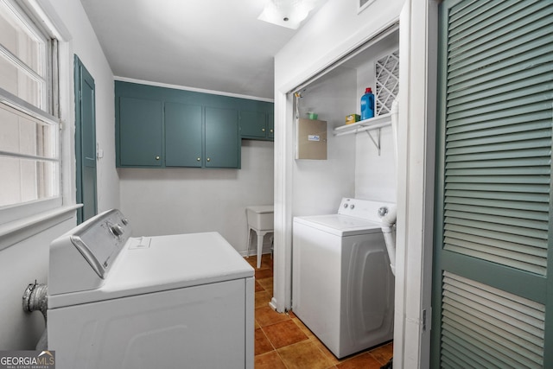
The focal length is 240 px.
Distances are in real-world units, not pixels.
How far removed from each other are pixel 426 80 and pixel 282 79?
1479 mm

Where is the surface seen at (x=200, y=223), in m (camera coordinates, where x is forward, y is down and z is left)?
(3.48, 0.56, 1.10)

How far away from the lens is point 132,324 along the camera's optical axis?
786 mm

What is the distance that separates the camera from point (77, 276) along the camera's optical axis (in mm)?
729

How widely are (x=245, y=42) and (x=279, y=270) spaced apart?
2.06m

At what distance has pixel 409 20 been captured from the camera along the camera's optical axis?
3.21 feet

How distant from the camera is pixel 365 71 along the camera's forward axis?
2254 millimetres

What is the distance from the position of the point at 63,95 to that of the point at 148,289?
4.25 feet

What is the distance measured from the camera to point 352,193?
7.84 ft

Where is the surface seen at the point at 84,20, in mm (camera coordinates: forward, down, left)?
(1668, -1137, 1332)

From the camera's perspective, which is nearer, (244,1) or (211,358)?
(211,358)

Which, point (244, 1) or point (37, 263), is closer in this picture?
point (37, 263)

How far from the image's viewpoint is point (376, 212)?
1914mm

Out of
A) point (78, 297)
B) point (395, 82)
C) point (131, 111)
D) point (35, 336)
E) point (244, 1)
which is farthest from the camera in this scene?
point (131, 111)

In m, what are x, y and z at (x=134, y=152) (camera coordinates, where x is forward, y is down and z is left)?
(2.90, -0.38, 1.71)

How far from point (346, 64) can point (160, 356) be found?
2.45m

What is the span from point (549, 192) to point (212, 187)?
3354 mm

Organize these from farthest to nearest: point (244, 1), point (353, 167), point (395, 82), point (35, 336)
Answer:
1. point (353, 167)
2. point (395, 82)
3. point (244, 1)
4. point (35, 336)

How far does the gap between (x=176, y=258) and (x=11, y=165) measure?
83 centimetres

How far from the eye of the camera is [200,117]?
3.19 m

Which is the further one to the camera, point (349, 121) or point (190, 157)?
point (190, 157)

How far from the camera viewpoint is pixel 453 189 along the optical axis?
2.95 feet

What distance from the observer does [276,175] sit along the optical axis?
228 cm
